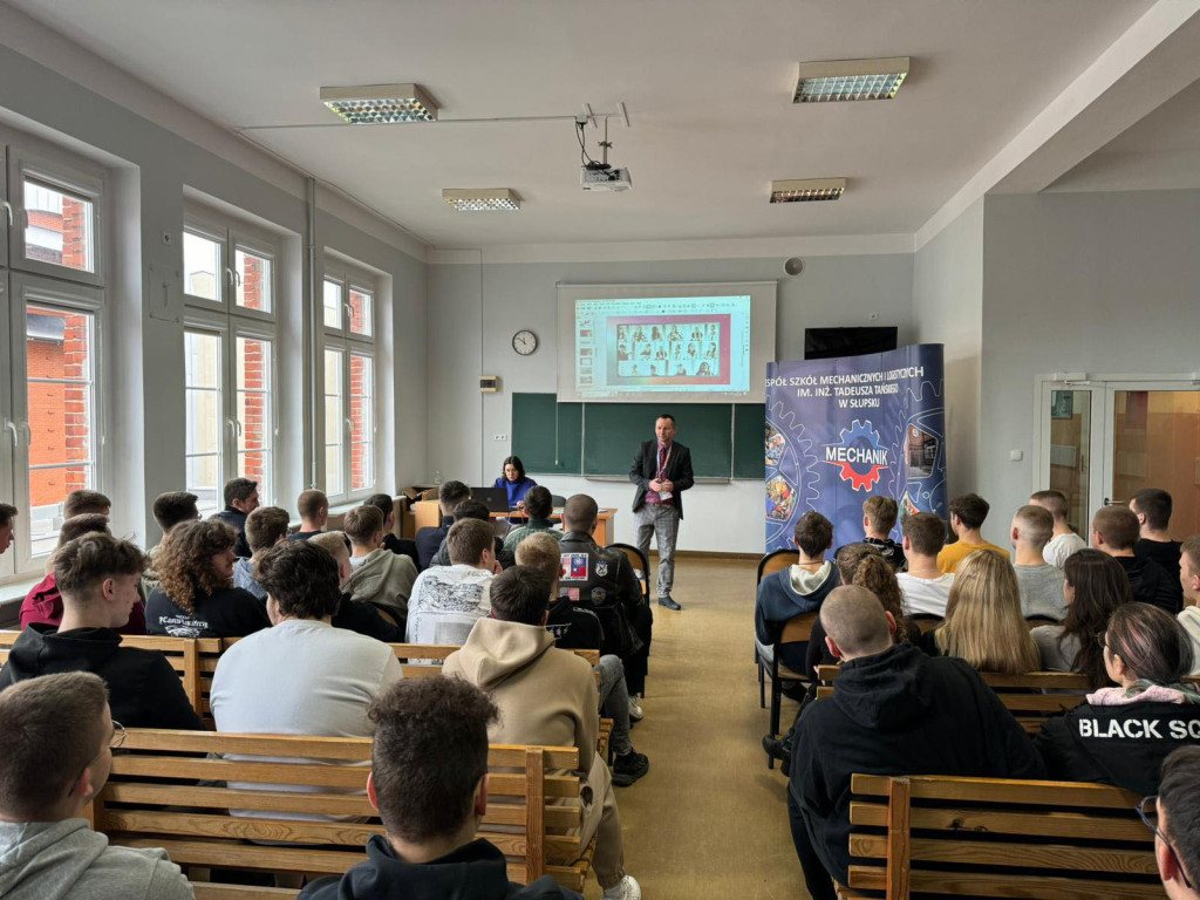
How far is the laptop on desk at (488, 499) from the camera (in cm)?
671.5
